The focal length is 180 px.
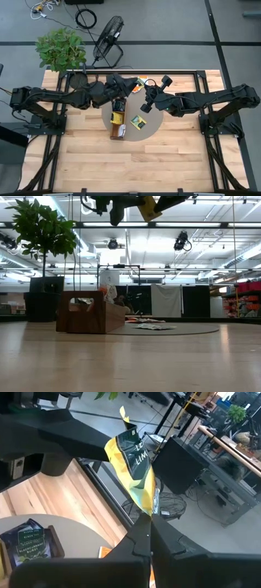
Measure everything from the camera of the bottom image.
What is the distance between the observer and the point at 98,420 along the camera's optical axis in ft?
10.34

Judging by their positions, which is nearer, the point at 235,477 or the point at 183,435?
the point at 235,477

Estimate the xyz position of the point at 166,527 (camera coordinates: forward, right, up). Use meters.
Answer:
(0.083, 0.017, -0.018)

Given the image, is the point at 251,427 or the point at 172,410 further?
the point at 172,410

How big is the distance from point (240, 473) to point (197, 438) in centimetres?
94.4

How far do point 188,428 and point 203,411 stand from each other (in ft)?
1.26

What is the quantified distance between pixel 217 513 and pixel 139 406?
359.5 cm

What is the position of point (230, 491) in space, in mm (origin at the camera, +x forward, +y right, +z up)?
(2829, 1605, -22)

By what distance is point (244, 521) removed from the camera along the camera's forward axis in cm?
294.7

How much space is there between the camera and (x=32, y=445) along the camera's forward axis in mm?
102

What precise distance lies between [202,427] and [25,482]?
2461mm

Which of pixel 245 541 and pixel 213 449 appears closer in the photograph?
pixel 245 541

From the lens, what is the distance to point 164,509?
1366 millimetres

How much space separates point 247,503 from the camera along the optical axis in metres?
2.36

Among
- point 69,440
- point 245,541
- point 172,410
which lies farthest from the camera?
point 172,410

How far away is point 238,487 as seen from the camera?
240.3cm

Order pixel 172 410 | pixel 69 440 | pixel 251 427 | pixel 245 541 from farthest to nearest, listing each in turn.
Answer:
pixel 172 410 > pixel 251 427 > pixel 245 541 > pixel 69 440

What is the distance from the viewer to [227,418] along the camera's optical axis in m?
2.39

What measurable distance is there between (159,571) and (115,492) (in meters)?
1.92

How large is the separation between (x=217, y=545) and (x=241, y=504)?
93.3cm

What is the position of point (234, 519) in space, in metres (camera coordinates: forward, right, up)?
(2.496, 1.482, -0.425)

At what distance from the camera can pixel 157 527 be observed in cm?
8.3

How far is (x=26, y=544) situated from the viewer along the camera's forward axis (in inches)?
11.97
